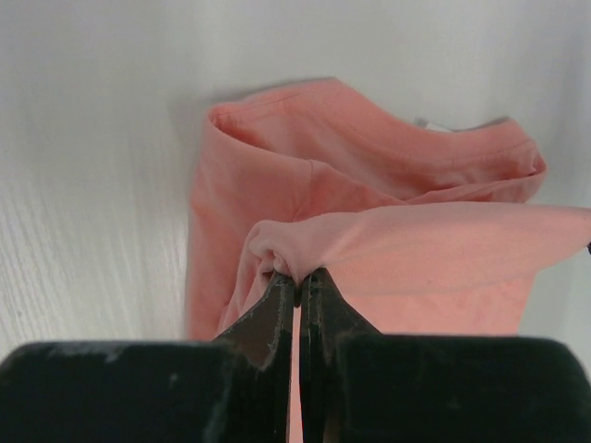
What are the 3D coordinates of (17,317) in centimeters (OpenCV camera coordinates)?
(-14.8, 5.1, 21.6)

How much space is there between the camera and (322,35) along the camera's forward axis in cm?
22.7

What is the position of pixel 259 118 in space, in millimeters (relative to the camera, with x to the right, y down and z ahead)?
(-20, -56, 219)

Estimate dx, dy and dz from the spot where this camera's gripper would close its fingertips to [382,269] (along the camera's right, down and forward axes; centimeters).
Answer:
(3.5, 0.2, 1.9)

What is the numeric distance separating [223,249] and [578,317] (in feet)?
1.19

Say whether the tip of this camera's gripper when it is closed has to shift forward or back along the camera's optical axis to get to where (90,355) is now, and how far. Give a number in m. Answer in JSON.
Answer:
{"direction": "back", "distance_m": 0.117}

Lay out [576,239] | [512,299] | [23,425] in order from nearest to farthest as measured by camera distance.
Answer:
[23,425]
[576,239]
[512,299]

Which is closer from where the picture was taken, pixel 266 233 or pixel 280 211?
pixel 266 233

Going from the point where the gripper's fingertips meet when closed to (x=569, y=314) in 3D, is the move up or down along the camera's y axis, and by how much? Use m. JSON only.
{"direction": "down", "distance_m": 0.071}

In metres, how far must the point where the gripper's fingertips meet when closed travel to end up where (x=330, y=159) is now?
0.11

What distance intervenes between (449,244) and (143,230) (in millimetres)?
161

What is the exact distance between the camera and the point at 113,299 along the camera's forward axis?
0.754 ft

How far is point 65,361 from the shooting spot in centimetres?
3.2

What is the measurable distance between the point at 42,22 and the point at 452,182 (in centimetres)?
25.0

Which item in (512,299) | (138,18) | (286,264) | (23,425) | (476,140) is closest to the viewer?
(23,425)

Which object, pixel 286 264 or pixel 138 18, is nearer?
pixel 286 264

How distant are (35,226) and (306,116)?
15.4cm

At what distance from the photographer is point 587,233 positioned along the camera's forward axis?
0.22 meters

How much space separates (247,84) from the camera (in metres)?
0.22

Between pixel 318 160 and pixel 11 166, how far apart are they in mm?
157

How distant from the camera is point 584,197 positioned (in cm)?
33.6

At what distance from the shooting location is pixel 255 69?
8.68 inches

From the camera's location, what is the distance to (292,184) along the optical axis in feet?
0.71

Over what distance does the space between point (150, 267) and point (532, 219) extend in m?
0.21

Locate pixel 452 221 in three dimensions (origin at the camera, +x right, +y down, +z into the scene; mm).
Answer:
(71, 0, 178)

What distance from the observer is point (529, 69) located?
0.28 meters

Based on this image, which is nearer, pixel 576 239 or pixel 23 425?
pixel 23 425
